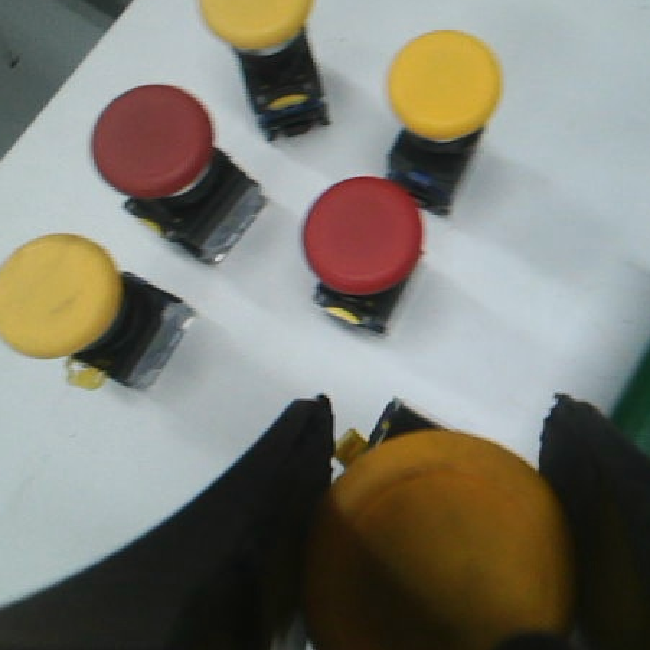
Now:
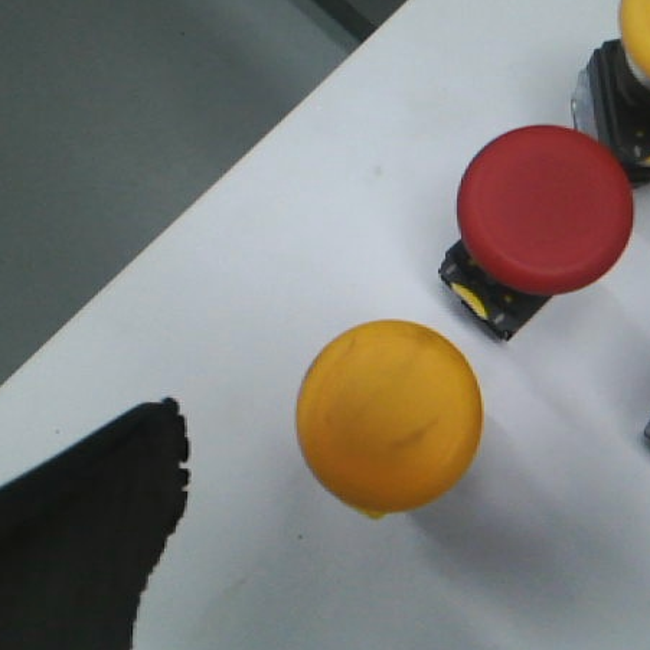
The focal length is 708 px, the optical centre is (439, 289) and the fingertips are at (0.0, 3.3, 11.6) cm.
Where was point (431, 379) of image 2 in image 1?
[75, 264]
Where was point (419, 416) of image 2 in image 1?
[69, 289]
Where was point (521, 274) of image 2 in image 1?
[141, 185]
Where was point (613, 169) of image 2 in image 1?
[191, 101]
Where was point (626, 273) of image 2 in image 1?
[295, 191]
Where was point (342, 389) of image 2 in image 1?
[15, 284]
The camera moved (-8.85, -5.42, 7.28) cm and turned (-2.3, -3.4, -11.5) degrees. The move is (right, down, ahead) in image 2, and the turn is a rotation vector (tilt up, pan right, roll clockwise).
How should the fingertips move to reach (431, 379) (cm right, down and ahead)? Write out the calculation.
Same point in image 1: (75, 264)
Lens distortion: small
Without the rotation = (75, 264) rotated by (2.3, 3.4, 11.5) degrees = (140, 170)
Parallax in x = 140 - 431 = -291 px
Pixels from centre = 140 - 439 = -299 px
Depth = (focal length * move right - pixels from centre * move ahead) / parallax = (708 * (-8.85) - (-299) * 7.28) / (-291) = (-6265.8 - (-2176.72)) / (-291) = -4089.08 / (-291) = 14.1 cm
Right of the camera = (x - centre x) * depth / focal length = (431 - 439) * 14.1 / 708 = -0.2 cm
Down from the camera = (y - centre y) * depth / focal length = (379 - 289) * 14.1 / 708 = 1.8 cm
Offset = (right, down, depth) - fingertips = (-0.2, 1.8, 14.1) - (0.0, 3.3, 11.6) = (-0.2, -1.5, 2.5) cm
Would closing now pinch that exact spot? no
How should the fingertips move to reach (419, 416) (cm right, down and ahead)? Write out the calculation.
Same point in image 1: (69, 289)
Lens distortion: small
Without the rotation = (69, 289) rotated by (2.3, 3.4, 11.5) degrees = (130, 193)
Parallax in x = 130 - 419 = -289 px
Pixels from centre = 130 - 439 = -309 px
Depth = (focal length * move right - pixels from centre * move ahead) / parallax = (708 * (-8.85) - (-309) * 7.28) / (-289) = (-6265.8 - (-2249.52)) / (-289) = -4016.28 / (-289) = 13.9 cm
Right of the camera = (x - centre x) * depth / focal length = (419 - 439) * 13.9 / 708 = -0.4 cm
Down from the camera = (y - centre y) * depth / focal length = (416 - 289) * 13.9 / 708 = 2.5 cm
Offset = (right, down, depth) - fingertips = (-0.4, 2.5, 13.9) - (0.0, 3.3, 11.6) = (-0.4, -0.8, 2.3) cm
Would closing now pinch that exact spot? no
